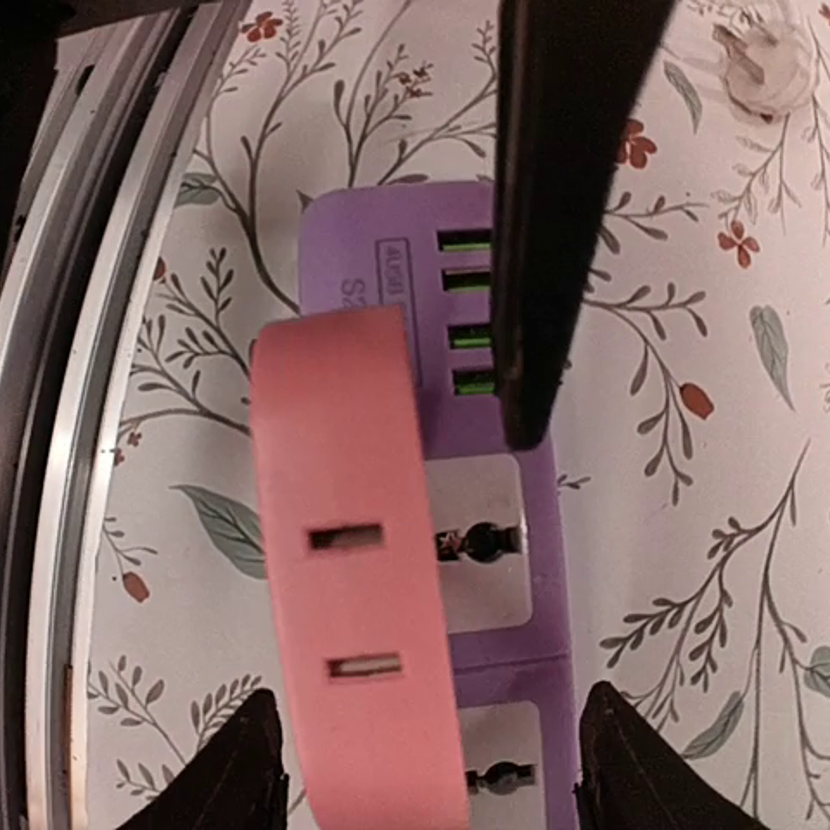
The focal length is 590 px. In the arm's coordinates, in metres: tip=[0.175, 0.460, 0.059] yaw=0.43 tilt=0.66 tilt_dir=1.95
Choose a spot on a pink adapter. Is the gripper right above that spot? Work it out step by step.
Pink adapter: at (353, 566)
Spot straight below the gripper: (429, 716)
Gap right in the image ≈ -0.009 m
Gap up in the image ≈ 0.028 m
Image right, in the arm's axes = (cos(yaw), sin(yaw)) = (cos(0.43), sin(0.43)) = (0.909, 0.417)
Image up, in the arm's axes = (-sin(yaw), cos(yaw)) = (-0.417, 0.909)
Move = gap right × image right + gap up × image up = -0.009 × (0.909, 0.417) + 0.028 × (-0.417, 0.909) = (-0.020, 0.022) m
Goal = tip + move = (0.175, 0.460) + (-0.020, 0.022) = (0.155, 0.482) m
Length of the move = √((-0.020)² + 0.022²) = 0.030 m
Lined up (within 0.02 m)? 0.030 ≥ 0.02, so no
